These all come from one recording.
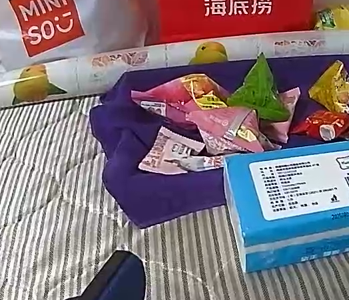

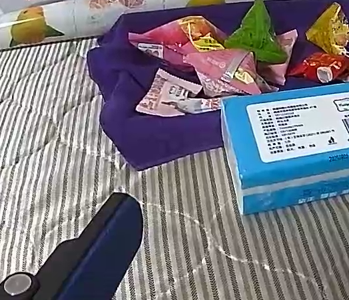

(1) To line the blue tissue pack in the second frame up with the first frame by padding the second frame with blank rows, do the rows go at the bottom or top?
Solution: Top
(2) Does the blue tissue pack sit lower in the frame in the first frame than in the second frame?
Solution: Yes
